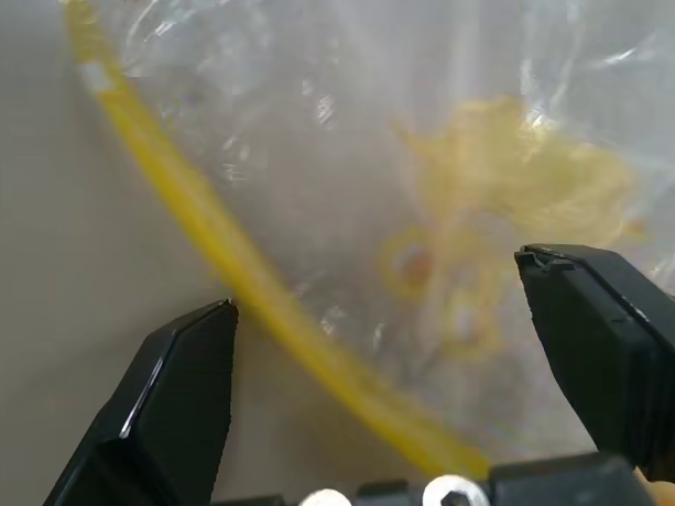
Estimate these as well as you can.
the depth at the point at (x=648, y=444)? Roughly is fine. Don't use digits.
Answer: sixty-four millimetres
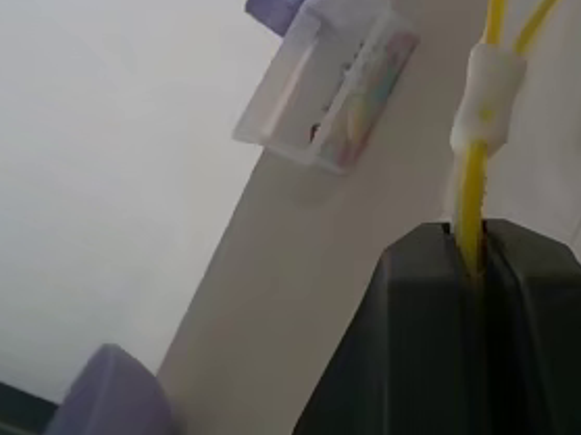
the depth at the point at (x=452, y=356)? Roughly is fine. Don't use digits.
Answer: sixty-seven millimetres
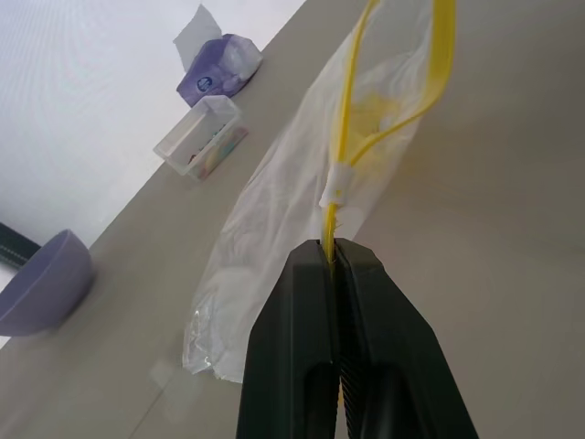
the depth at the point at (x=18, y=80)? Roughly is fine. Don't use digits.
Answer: six hundred eighty-four millimetres
